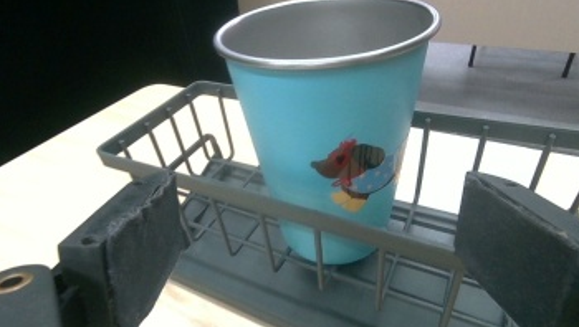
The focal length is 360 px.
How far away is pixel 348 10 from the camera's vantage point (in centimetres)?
18.3

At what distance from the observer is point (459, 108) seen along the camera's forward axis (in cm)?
165.4

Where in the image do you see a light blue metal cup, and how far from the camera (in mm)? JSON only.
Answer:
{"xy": [330, 116], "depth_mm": 125}

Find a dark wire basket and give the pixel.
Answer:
(207, 184)

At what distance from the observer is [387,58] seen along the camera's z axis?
0.115 m

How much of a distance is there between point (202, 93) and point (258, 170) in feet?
0.226

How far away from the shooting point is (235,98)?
24.7cm

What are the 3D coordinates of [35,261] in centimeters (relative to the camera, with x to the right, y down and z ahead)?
(-19.6, 7.6, 27.2)

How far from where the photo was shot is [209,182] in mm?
162

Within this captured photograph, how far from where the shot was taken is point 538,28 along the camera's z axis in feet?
4.092

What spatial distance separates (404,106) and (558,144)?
3.52 inches

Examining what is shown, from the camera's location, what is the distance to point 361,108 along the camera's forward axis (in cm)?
12.4

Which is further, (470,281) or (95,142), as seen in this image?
(95,142)

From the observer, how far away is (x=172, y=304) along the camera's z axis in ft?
0.757

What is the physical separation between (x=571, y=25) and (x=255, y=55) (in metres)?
1.458

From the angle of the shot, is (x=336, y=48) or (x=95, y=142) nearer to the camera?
(x=336, y=48)

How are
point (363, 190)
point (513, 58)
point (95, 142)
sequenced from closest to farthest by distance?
point (363, 190) → point (95, 142) → point (513, 58)

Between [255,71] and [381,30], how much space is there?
0.281 feet

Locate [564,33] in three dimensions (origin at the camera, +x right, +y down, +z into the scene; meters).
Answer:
(0.931, -0.440, 1.223)
